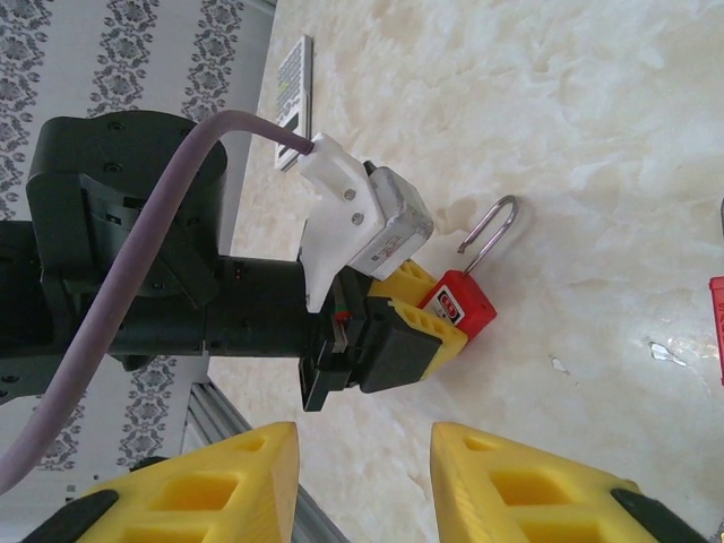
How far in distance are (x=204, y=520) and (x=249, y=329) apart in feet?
0.577

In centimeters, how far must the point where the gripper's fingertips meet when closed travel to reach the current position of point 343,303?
14.1

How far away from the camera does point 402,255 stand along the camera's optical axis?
0.209m

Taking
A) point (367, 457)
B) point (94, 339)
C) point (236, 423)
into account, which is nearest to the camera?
point (94, 339)

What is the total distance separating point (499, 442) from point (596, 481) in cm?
1.7

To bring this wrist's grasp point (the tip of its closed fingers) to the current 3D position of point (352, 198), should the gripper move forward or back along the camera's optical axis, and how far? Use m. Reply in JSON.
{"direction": "forward", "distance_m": 0.120}

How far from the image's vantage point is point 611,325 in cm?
22.2

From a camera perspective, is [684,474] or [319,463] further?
[319,463]

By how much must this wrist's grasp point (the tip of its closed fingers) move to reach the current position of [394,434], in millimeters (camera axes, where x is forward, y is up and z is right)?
(251, -88, 24)

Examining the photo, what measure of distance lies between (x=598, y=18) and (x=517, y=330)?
0.610 ft

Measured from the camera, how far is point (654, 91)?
221 millimetres

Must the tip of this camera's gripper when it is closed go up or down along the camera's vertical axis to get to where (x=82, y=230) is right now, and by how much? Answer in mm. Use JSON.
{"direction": "up", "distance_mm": 53}

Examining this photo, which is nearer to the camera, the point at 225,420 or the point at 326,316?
the point at 326,316

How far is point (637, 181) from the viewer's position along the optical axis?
0.222 meters

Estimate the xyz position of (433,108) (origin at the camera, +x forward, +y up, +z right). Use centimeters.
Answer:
(36.4, 13.8, 5.9)

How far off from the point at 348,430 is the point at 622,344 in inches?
9.80

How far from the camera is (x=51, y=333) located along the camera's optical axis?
186 mm

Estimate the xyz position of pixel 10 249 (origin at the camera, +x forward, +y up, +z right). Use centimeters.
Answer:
(18.3, 1.1, -14.6)

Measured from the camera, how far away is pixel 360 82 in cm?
47.0

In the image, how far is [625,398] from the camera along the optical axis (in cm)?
21.2

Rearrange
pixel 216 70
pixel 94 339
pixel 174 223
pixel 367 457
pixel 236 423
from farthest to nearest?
pixel 216 70 → pixel 236 423 → pixel 367 457 → pixel 174 223 → pixel 94 339

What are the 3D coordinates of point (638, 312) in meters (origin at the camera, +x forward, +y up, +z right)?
(0.213, -0.018, 0.133)

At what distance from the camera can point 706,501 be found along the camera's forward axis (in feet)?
0.595

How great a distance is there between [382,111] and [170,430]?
69.2cm

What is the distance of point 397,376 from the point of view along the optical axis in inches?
10.21

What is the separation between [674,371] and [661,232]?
6.5 cm

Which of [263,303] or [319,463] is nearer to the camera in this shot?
[263,303]
